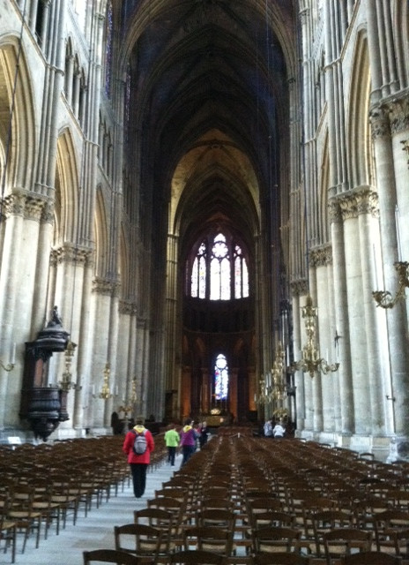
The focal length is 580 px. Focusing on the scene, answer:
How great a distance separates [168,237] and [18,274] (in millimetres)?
44318

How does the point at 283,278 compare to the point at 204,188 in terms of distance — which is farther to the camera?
the point at 204,188

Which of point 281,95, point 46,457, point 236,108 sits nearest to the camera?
point 46,457

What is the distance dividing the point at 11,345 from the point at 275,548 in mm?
15427

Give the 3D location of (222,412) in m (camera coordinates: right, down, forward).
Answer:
(2.04, 14.68, 65.31)

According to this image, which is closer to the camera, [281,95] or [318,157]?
[318,157]

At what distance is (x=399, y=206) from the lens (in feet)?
48.3

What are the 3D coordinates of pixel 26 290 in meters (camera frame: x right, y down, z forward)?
(-6.31, 0.30, 20.45)

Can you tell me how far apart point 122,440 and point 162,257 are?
3251cm

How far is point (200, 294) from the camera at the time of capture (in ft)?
254

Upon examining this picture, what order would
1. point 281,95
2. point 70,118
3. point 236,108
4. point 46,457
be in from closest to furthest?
point 46,457 → point 70,118 → point 281,95 → point 236,108

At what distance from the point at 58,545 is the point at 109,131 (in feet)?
99.6

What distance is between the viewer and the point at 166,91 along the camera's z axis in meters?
49.2

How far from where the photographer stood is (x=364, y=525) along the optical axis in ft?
22.9

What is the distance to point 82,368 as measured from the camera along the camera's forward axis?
1081 inches

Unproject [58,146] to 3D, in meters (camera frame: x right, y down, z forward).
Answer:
(-6.68, -6.20, 26.48)

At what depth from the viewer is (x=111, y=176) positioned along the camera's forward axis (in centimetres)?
3534

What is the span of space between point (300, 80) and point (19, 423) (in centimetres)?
2534

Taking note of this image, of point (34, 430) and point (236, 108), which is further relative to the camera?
point (236, 108)

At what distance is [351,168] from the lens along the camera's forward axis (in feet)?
69.1

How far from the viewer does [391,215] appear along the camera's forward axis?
15.0 meters

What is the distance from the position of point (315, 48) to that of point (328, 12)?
6050mm

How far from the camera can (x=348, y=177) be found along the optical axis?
21.0 meters
